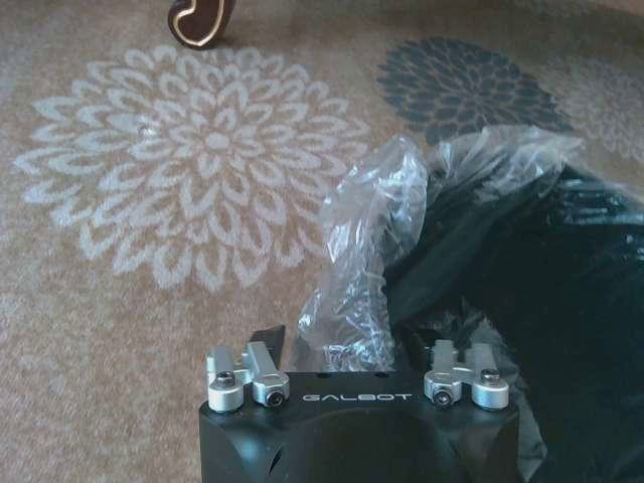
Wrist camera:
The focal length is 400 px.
What's the distance between the surface at [461, 110] and the surface at [321, 180] (centimeters)?

33.1 cm

The surface at [461, 110] vs the surface at [569, 21]: is the first one nearer the camera? Reply YES or NO.

YES

Which is farther out, the surface at [78, 118] or the surface at [291, 298]?

The surface at [78, 118]

In this picture, how far from the camera is the surface at [416, 31] (centimeters)?

81.7 cm

How far is the surface at [176, 206] from the surface at [291, 298] (centimeters)?

17.9 cm

So how far away from us is the surface at [176, 206] in this picture (centimeters)?

47.9 cm

